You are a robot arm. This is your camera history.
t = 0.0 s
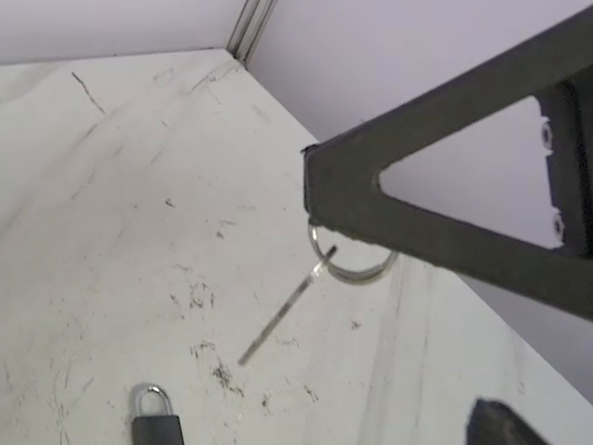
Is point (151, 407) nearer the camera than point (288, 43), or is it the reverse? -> Point (151, 407).
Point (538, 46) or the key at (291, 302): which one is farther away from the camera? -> The key at (291, 302).
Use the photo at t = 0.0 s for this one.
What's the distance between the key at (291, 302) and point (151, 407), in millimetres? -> 159 mm.
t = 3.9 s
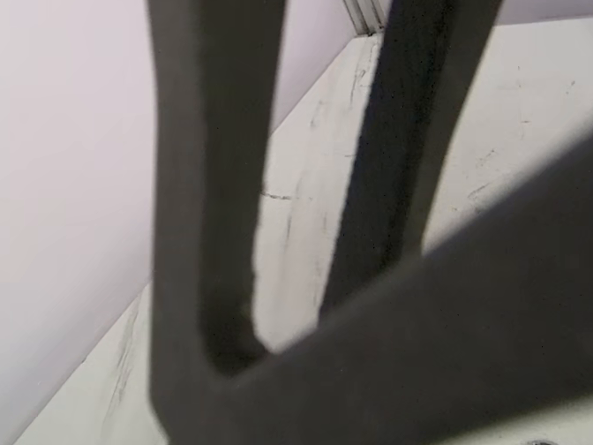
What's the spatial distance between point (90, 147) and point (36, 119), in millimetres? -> 59 mm.
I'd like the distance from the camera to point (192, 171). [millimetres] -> 55 mm.
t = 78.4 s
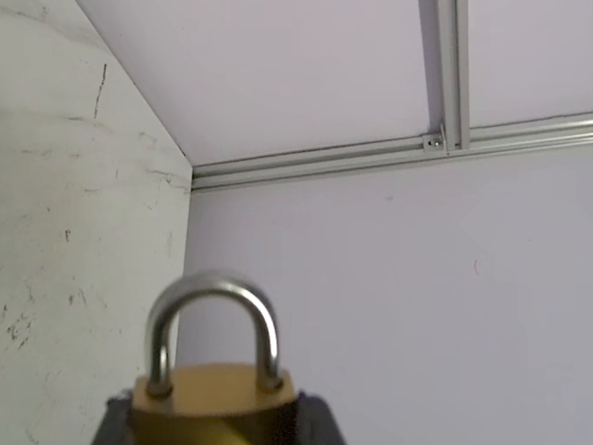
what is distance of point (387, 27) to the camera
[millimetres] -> 679 mm.
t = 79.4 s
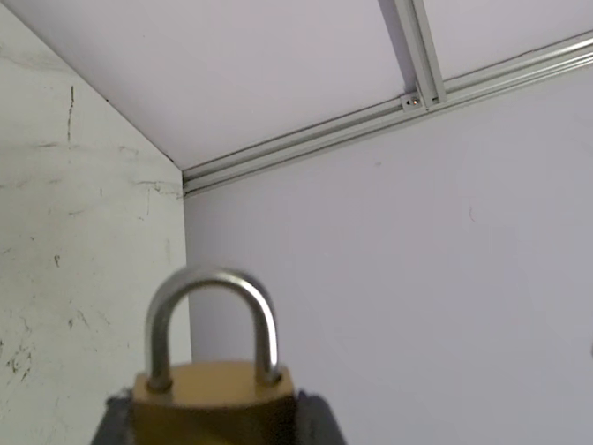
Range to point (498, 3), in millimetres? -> 719 mm.
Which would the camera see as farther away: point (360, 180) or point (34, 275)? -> Point (360, 180).
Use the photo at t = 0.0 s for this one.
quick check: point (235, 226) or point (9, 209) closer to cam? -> Point (9, 209).
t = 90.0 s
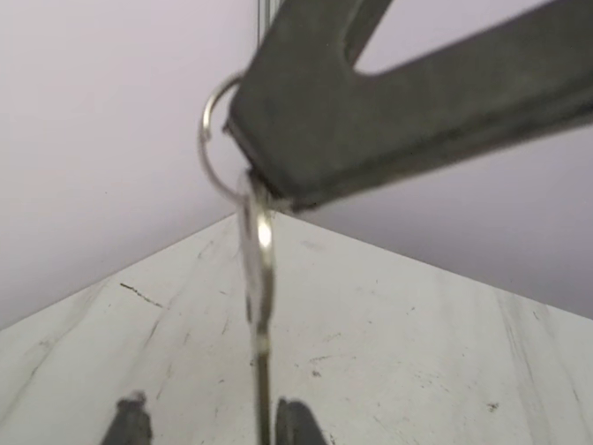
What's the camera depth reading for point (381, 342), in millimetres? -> 623 mm.
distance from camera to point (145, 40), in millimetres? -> 677 mm.
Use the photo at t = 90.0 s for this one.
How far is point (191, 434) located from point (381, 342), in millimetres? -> 210 mm.
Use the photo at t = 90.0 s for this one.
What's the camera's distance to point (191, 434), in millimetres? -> 498 mm.
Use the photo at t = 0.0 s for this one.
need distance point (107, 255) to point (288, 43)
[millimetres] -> 475 mm.
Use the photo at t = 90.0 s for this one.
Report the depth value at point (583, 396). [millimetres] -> 576 mm.
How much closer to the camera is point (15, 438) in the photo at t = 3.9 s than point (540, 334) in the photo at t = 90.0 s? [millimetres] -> 111 mm.
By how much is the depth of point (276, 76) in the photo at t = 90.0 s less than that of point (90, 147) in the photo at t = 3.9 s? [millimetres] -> 472 mm.
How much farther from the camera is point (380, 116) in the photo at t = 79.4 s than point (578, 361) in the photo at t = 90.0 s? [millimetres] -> 249 mm.
